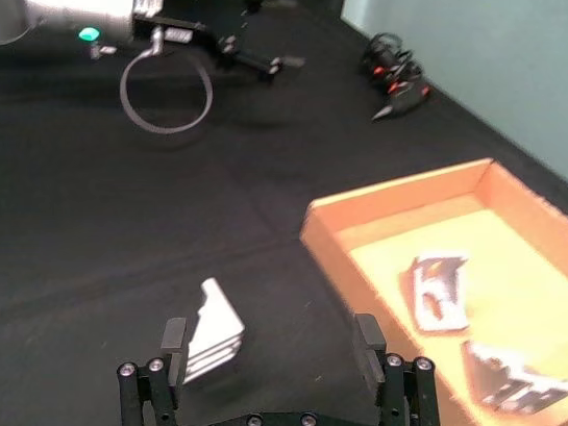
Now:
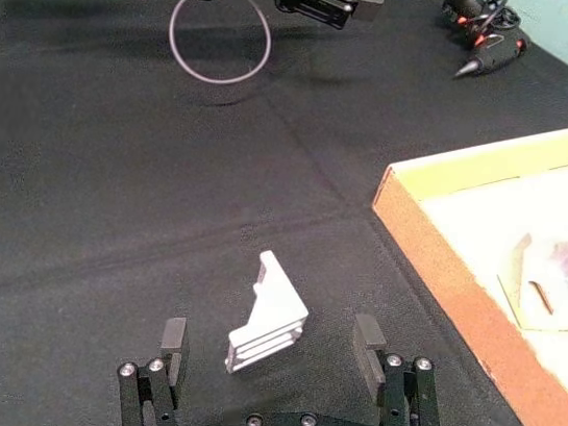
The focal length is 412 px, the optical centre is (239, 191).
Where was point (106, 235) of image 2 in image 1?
[68, 272]
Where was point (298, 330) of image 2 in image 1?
[237, 344]
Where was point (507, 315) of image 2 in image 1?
[399, 320]
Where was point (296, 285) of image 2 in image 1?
[236, 307]
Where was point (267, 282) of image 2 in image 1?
[209, 305]
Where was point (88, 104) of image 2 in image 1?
[46, 151]
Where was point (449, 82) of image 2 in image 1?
[369, 125]
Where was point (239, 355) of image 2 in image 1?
[189, 367]
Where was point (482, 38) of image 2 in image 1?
[394, 85]
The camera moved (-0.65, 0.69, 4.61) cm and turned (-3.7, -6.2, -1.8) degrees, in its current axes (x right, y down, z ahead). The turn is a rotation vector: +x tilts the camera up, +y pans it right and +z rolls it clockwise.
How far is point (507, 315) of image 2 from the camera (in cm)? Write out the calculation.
Match in image 1: (399, 320)
Lens distortion: small
Without the rotation = (399, 320) rotated by (3.7, 6.2, 1.8) degrees = (445, 303)
Parallax in x = 445 - 507 = -62 px
Pixels from centre = 445 - 239 = 206 px
Depth = (focal length * move right - pixels from centre * move ahead) / parallax = (412 * (-0.65) - 206 * 4.61) / (-62) = (-267.8 - 949.66) / (-62) = -1217.46 / (-62) = 19.6 cm
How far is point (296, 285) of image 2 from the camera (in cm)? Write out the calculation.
Match in image 1: (236, 307)
Lens distortion: small
Without the rotation = (236, 307) rotated by (3.7, 6.2, 1.8) degrees = (277, 280)
Parallax in x = 277 - 296 = -19 px
Pixels from centre = 277 - 239 = 38 px
Depth = (focal length * move right - pixels from centre * move ahead) / parallax = (412 * (-0.65) - 38 * 4.61) / (-19) = (-267.8 - 175.18) / (-19) = -442.98 / (-19) = 23.3 cm
